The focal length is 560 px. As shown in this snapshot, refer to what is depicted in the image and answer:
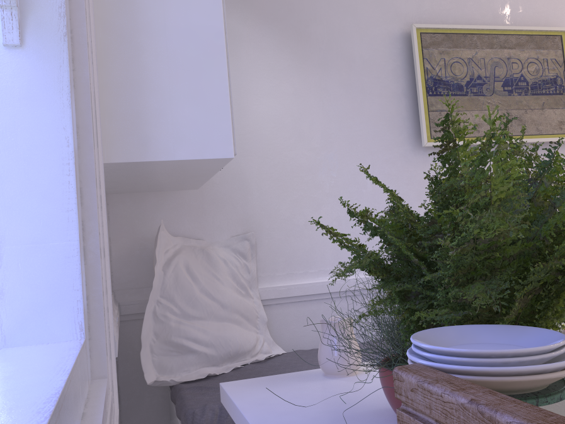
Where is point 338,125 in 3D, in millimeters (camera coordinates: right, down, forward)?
(276, -429, 2760)

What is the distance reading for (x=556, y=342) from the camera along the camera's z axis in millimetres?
526

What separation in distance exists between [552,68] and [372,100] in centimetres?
106

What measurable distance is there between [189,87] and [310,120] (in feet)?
3.89

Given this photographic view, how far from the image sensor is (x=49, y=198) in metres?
1.19

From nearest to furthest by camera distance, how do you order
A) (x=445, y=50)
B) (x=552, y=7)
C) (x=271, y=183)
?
(x=271, y=183) < (x=445, y=50) < (x=552, y=7)

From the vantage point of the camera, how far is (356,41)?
9.26 ft

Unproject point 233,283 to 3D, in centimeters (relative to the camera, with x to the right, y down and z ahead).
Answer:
(-21, 31, 245)

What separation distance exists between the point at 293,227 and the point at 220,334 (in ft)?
2.17

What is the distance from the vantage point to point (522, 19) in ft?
10.2

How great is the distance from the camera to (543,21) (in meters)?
3.15

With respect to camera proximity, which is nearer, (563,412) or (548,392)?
(548,392)

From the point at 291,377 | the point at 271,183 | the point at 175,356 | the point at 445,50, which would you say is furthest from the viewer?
the point at 445,50

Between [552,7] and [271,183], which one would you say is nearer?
[271,183]

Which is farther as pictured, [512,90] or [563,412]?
[512,90]

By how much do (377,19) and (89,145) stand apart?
199cm

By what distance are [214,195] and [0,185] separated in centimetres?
143

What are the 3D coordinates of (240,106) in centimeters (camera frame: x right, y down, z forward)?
(-20, -50, 263)

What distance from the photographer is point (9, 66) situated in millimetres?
1189

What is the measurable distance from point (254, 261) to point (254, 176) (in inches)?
15.7

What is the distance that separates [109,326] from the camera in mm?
1383

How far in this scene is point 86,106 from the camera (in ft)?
4.36

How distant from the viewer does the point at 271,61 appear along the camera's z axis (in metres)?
2.69
